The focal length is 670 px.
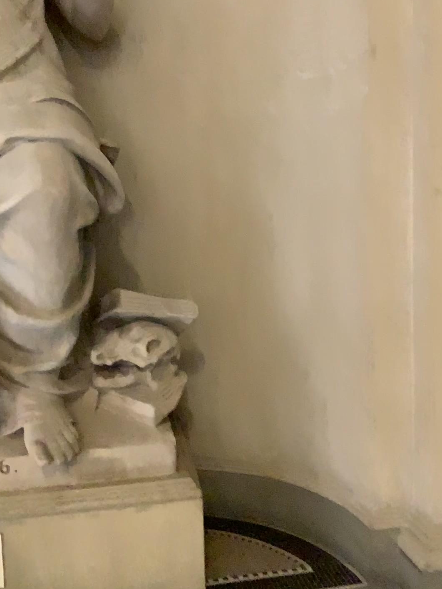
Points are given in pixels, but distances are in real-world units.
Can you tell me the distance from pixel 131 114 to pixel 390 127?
1.39 m

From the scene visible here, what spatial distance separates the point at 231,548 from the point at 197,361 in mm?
873

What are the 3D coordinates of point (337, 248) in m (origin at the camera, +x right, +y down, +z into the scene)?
(0.50, -0.20, 2.86)

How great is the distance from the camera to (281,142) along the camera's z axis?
3.10m

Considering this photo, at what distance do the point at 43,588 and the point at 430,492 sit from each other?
1.55 meters

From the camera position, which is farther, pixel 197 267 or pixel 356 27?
pixel 197 267

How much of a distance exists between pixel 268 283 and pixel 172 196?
68 centimetres

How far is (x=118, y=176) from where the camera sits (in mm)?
3414

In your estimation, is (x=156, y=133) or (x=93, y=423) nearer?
(x=93, y=423)

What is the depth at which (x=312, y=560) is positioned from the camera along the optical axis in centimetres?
293

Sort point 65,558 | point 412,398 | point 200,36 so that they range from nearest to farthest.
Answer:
point 65,558, point 412,398, point 200,36

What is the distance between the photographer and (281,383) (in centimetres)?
323

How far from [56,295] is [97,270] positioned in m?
0.64

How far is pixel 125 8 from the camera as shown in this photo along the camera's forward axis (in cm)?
336

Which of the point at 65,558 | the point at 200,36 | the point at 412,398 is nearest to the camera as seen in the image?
the point at 65,558

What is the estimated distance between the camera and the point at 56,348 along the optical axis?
2.57 m

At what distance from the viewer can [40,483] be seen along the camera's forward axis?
100 inches

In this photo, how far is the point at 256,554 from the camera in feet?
9.94

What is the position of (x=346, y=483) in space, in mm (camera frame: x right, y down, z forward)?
(550, 823, 2910)

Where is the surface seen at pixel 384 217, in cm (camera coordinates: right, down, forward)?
(67, -31, 269)

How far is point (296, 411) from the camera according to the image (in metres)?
3.19

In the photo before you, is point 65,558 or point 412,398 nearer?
point 65,558

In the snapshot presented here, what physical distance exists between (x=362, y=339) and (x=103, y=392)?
1092 mm
